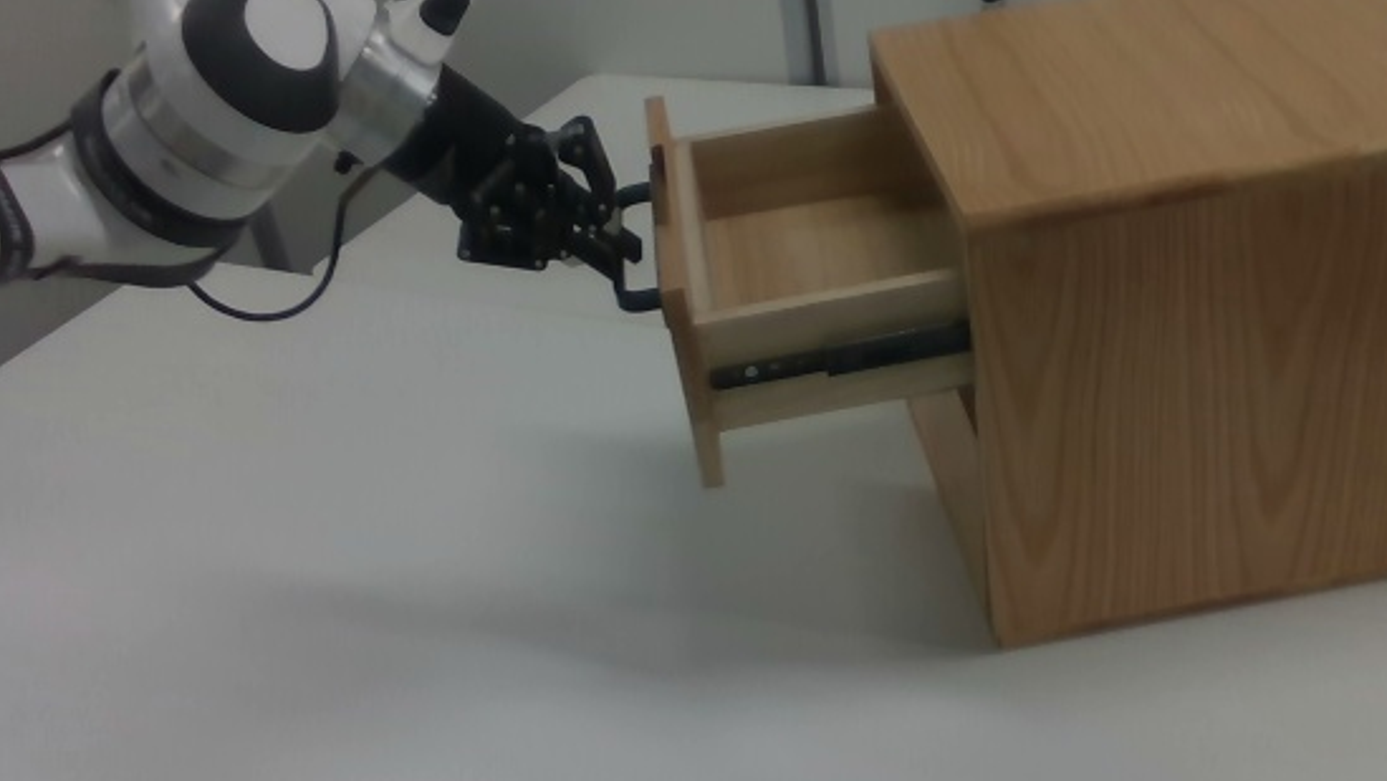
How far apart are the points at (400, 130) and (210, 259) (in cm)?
13.0
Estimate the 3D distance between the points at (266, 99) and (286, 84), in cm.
1.4
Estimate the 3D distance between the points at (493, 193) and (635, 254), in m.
0.104
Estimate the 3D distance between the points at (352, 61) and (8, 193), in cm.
20.1
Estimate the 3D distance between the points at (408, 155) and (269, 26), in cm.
14.6
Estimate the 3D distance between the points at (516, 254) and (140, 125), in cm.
27.6
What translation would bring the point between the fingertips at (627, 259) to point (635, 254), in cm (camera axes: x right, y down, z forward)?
0.6, -0.2, -1.4
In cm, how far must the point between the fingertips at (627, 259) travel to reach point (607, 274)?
1.8
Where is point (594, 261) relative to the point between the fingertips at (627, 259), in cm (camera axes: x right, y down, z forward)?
-2.0, 0.3, -1.6
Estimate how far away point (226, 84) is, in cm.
76.3
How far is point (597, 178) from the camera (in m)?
0.966
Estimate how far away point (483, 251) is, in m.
1.004
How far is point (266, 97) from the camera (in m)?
0.773
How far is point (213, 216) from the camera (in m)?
0.816
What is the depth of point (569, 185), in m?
0.990
